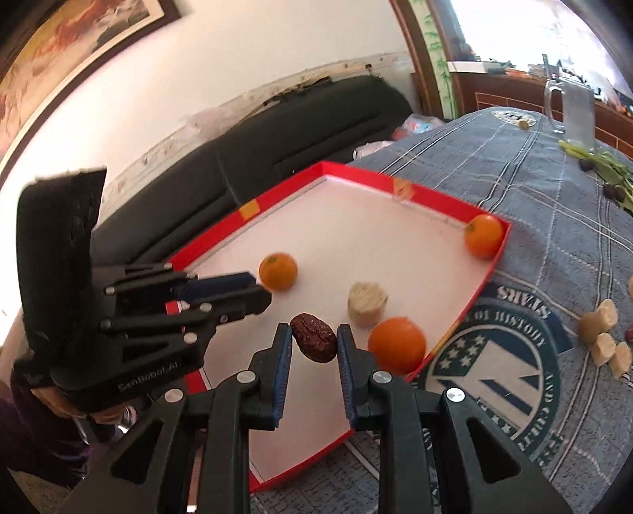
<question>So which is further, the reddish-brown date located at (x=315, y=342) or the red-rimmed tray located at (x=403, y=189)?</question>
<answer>The red-rimmed tray</answer>
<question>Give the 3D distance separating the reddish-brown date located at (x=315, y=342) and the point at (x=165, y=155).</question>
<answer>Approximately 1177mm</answer>
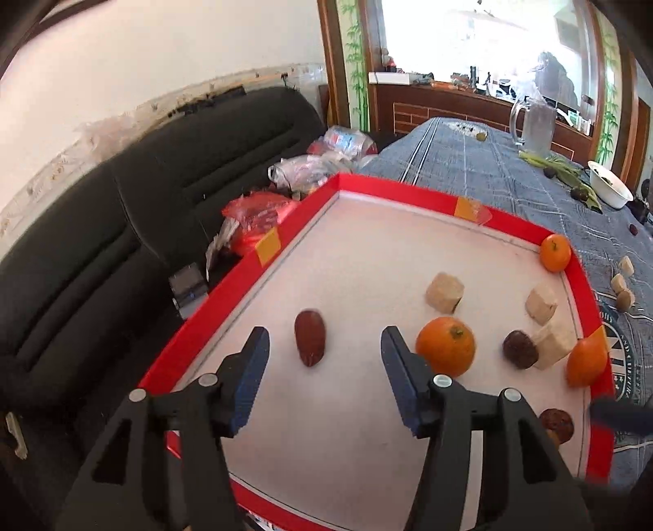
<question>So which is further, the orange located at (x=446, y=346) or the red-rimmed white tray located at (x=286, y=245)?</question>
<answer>The red-rimmed white tray</answer>
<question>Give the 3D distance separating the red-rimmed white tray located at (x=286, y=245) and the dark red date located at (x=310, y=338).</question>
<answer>Approximately 87mm</answer>
